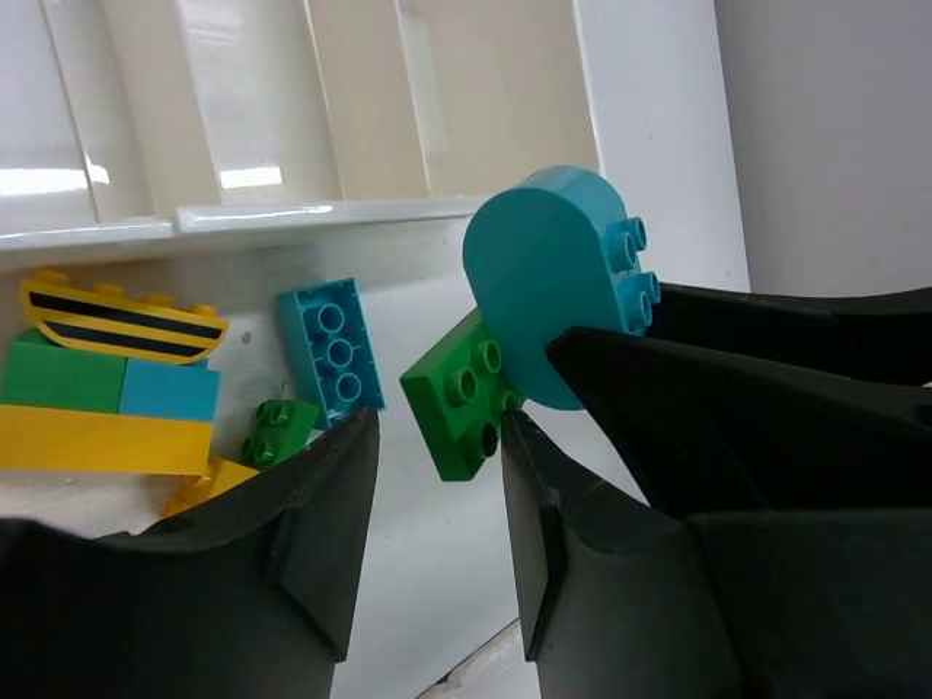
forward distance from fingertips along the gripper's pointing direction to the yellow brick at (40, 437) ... 0.009 meters.
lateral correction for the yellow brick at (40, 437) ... Left.
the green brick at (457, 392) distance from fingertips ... 0.012 meters.
